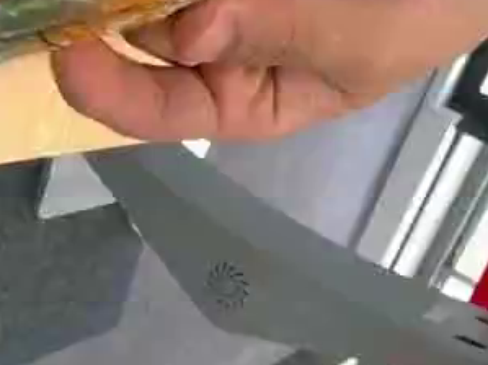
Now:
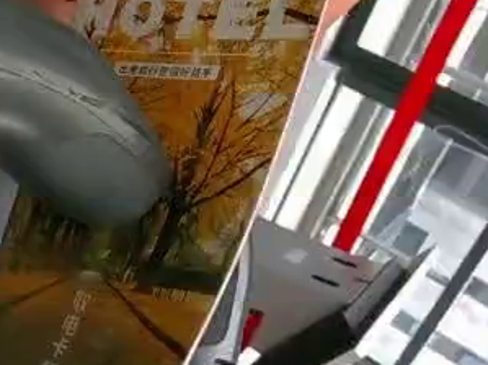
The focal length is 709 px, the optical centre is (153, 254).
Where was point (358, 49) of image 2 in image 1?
[481, 97]
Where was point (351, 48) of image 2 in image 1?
[474, 96]
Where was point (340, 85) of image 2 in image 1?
[460, 134]
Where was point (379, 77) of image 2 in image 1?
out of view
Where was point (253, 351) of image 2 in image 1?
out of view
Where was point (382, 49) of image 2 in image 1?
out of view
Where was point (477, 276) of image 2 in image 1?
out of view
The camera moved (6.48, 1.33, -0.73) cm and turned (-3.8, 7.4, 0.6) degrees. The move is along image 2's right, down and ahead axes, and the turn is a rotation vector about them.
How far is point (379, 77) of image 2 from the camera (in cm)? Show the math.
Same point in image 1: out of view, so can't triangulate
Estimated depth: about 311.8 cm
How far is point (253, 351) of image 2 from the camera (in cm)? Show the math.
Same point in image 1: out of view, so can't triangulate
Estimated depth: about 123.1 cm
